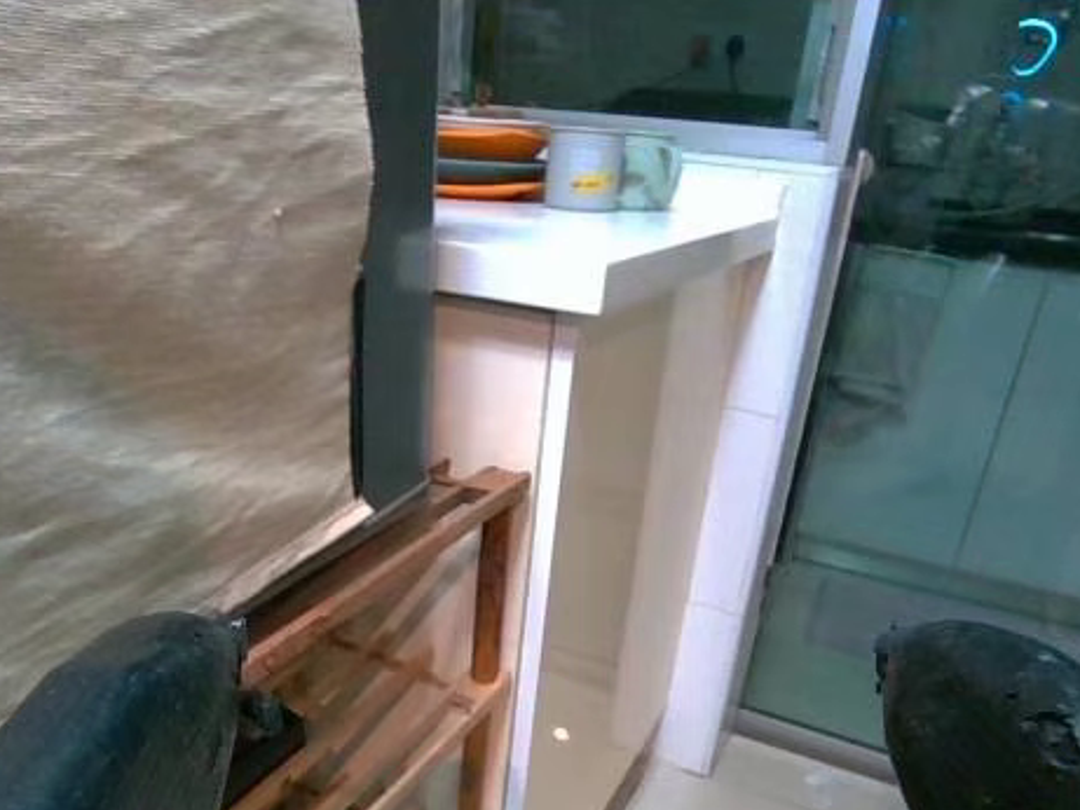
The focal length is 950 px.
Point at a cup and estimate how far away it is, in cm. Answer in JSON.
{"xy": [584, 160], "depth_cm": 92.9}
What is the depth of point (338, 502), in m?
0.51
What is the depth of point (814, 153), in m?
1.07
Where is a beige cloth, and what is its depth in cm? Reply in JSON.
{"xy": [55, 232], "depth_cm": 31.0}
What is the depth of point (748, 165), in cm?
102.2
